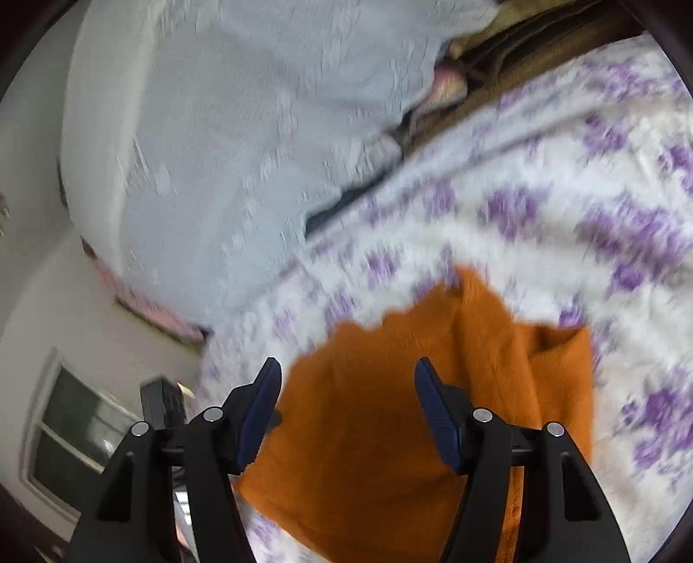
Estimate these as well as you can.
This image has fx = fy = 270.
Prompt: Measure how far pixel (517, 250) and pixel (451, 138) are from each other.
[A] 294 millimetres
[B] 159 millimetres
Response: [B]

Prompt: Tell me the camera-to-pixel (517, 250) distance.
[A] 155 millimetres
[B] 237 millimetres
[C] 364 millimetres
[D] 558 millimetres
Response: [A]

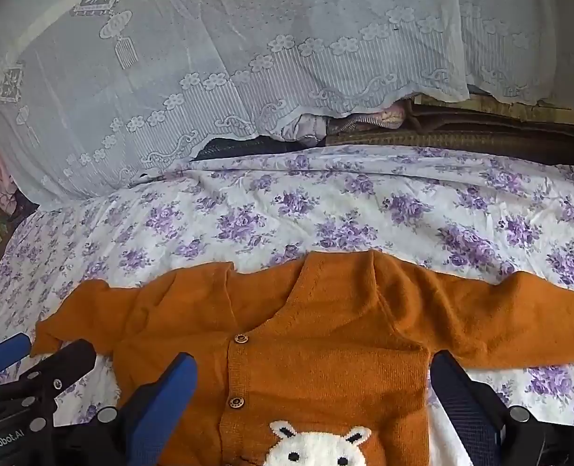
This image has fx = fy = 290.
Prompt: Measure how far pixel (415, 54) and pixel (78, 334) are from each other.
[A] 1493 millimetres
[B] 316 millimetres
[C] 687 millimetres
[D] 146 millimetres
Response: [C]

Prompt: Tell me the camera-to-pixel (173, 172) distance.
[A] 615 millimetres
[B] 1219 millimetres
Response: [A]

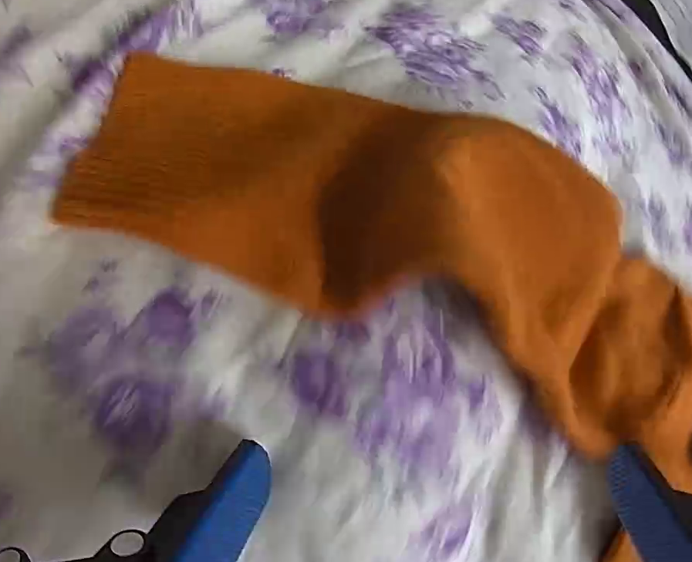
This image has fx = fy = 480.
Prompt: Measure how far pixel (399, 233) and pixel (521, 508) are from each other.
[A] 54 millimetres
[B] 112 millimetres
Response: [B]

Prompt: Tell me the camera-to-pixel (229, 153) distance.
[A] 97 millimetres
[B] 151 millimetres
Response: [B]

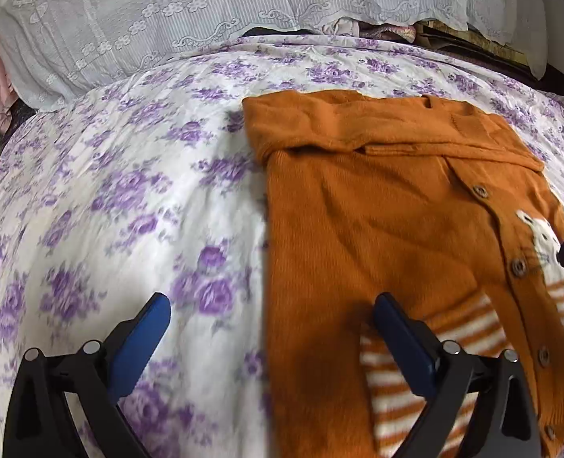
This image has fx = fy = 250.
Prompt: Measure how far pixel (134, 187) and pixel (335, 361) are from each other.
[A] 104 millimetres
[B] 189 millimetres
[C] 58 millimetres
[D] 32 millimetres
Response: [B]

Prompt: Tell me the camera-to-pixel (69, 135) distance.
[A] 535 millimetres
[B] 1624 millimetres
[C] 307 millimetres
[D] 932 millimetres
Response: [C]

